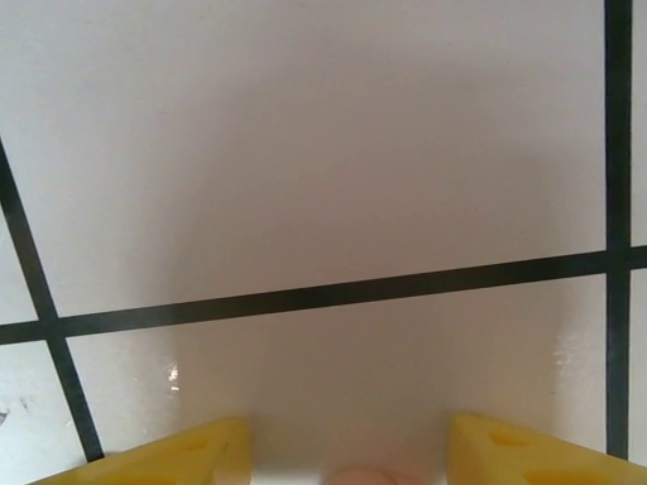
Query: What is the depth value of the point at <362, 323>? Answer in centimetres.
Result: ~8.6 cm
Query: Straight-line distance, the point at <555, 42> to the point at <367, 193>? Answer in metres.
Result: ~0.035 m
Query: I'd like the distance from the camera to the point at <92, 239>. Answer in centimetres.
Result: ~8.7 cm
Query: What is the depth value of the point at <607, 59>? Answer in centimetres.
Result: ~7.3 cm
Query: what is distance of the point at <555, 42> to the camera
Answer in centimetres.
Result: ~7.2 cm
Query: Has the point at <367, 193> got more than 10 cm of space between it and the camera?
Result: No
